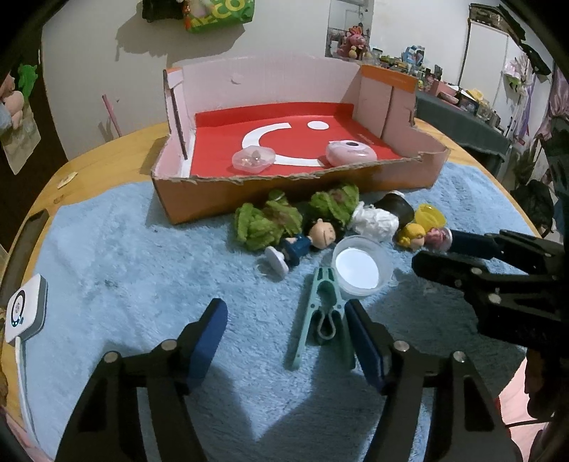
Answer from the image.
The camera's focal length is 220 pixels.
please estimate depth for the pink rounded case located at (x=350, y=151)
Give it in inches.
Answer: 7.4 inches
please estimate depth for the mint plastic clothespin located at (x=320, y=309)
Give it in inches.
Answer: 4.4 inches
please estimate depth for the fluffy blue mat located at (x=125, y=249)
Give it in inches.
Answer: 5.6 inches
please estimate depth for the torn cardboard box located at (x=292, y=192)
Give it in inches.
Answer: 5.8 inches
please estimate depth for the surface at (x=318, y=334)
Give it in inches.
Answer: 4.2 inches
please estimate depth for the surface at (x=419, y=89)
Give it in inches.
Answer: 36.5 inches
